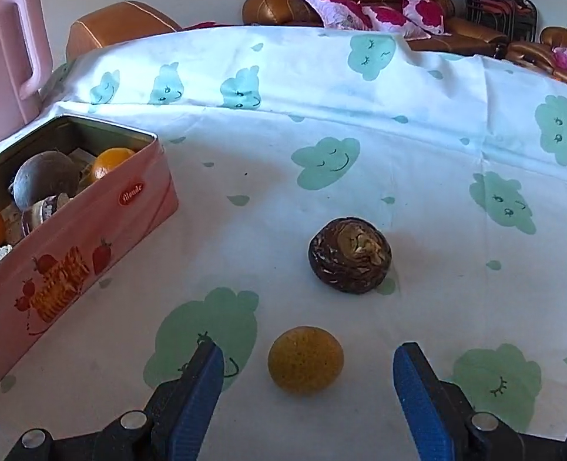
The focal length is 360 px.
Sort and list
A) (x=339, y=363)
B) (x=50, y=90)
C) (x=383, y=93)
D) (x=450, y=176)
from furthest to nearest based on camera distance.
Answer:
(x=50, y=90) > (x=383, y=93) > (x=450, y=176) > (x=339, y=363)

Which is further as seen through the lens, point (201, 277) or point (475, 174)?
point (475, 174)

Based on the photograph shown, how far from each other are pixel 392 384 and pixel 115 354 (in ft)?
0.39

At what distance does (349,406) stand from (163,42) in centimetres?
40.9

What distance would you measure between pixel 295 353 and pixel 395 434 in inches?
1.90

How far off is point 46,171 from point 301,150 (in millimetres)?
178

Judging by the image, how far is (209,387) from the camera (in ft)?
0.32

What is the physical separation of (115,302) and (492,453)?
0.557 feet

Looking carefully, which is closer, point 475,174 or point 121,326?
point 121,326

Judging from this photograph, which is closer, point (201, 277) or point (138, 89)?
point (201, 277)

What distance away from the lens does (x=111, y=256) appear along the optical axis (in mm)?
182

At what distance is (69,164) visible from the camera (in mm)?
211

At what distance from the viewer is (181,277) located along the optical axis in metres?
0.18

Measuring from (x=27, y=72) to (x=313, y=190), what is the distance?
1.445 ft

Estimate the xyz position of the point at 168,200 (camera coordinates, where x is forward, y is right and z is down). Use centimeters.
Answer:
(21.0, -6.9, -1.8)

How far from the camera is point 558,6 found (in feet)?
7.59

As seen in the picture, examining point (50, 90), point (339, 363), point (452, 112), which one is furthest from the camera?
point (50, 90)

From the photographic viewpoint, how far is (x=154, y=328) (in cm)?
15.3

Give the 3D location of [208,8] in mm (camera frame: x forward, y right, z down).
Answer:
(2060, -518, -1493)

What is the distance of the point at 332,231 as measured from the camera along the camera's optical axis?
6.49 inches

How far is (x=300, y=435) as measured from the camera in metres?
0.12

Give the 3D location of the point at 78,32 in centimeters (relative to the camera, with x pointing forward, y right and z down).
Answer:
(105.2, -78.1, -75.8)

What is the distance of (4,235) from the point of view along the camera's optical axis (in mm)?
199
